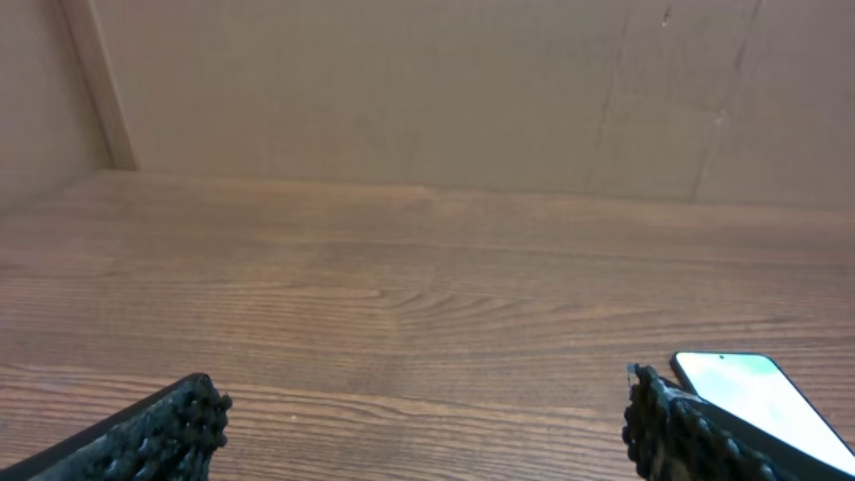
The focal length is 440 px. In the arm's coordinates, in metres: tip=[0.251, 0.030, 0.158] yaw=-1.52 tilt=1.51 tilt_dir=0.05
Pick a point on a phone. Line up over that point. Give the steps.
Phone: at (740, 381)
Spot straight below the gripper: below the image
Gap right in the image ≈ 0.236 m
Gap up in the image ≈ 0.156 m
Image right, in the arm's axes = (cos(yaw), sin(yaw)) = (cos(-1.52), sin(-1.52)) = (0.051, -0.999)
Image up, in the arm's axes = (-sin(yaw), cos(yaw)) = (0.999, 0.051)
Move = gap right × image right + gap up × image up = 0.236 × (0.051, -0.999) + 0.156 × (0.999, 0.051) = (0.168, -0.228) m
Target = tip + move = (0.251, 0.030) + (0.168, -0.228) = (0.419, -0.198) m
Distance to move = √(0.168² + (-0.228)²) = 0.283 m
Lined up already (within 0.02 m)? 0.283 ≥ 0.02, so no
